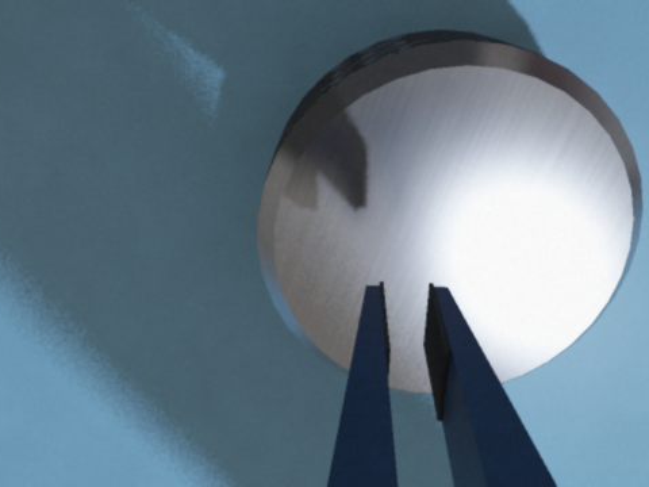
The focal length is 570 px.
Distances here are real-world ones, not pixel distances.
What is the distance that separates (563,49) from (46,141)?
13.2 cm

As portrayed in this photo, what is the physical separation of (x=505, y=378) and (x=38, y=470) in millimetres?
159

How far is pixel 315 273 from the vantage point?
12.4 centimetres

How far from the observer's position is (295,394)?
0.598ft

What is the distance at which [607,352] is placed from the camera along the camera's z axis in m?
0.174

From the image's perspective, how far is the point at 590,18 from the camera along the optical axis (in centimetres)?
13.4

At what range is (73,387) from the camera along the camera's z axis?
7.16 inches

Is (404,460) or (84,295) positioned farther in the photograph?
(404,460)

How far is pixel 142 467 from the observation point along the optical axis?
0.643ft

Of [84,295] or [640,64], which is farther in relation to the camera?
[84,295]

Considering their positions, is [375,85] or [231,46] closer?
[375,85]

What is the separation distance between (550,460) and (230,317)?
12.1cm

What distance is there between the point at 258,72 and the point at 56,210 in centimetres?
6.7

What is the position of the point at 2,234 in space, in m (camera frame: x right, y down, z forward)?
(-0.088, -0.002, 0.160)

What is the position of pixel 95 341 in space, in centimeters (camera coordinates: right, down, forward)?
(-6.9, 3.0, 17.5)

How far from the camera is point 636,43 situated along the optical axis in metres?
0.136

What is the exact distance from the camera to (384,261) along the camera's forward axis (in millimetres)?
123

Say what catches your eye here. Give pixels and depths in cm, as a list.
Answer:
- can [449,202]: 11.7 cm
